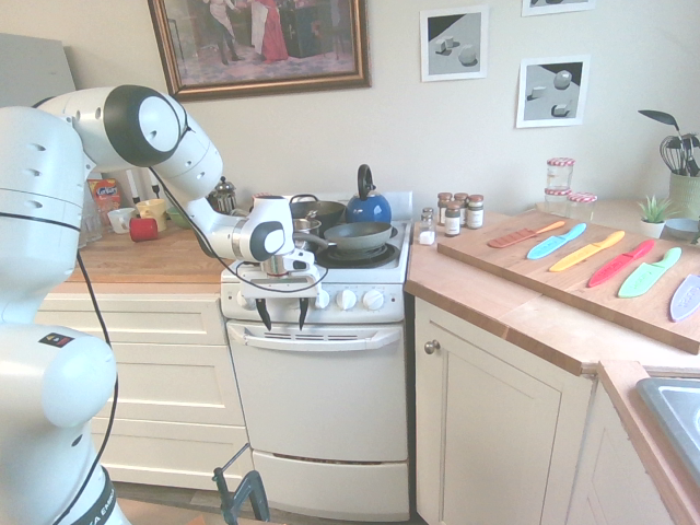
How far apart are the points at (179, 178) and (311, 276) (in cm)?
41.3
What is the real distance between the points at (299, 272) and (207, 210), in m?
0.255
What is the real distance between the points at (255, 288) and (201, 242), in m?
0.189
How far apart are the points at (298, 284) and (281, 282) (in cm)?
4.1
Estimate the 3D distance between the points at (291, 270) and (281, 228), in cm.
12.7
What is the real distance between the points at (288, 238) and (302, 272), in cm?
8.8
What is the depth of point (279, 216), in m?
0.959
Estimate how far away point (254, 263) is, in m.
1.045
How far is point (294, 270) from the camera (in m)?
1.021
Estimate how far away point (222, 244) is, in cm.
91.3
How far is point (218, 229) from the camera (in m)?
0.916
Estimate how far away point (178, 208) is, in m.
0.842
